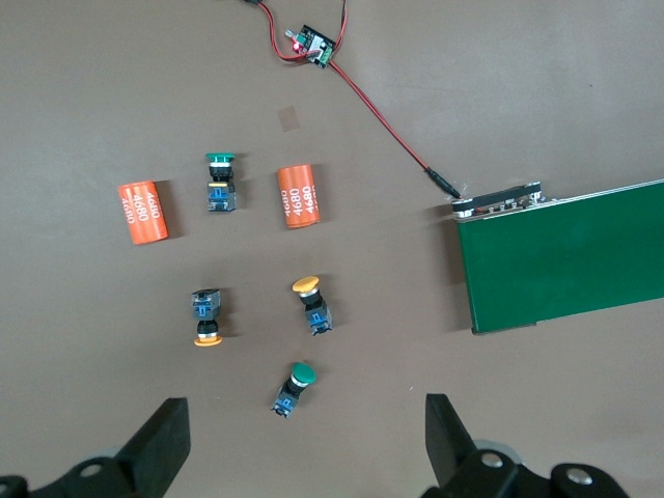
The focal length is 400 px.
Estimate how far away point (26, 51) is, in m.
0.54
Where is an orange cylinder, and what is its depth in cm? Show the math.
Position in the image: (139, 197)
Edge pixels: (135, 183), (151, 241)
Apparent size = sqrt((151 - 135)^2 + (241 - 183)^2) = 60 px
True size ≈ 7.9 cm
Depth = focal length * true size / apparent size = 400 * 7.9 / 60 = 52.7 cm
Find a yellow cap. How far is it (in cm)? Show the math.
Position in the image: (305, 284)
Edge pixels: (293, 291), (317, 279)
Apparent size = sqrt((317 - 293)^2 + (291 - 279)^2) = 27 px
True size ≈ 3.7 cm
Depth = focal length * true size / apparent size = 400 * 3.7 / 27 = 54.8 cm
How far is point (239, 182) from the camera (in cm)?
56.6
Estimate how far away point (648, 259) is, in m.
0.50
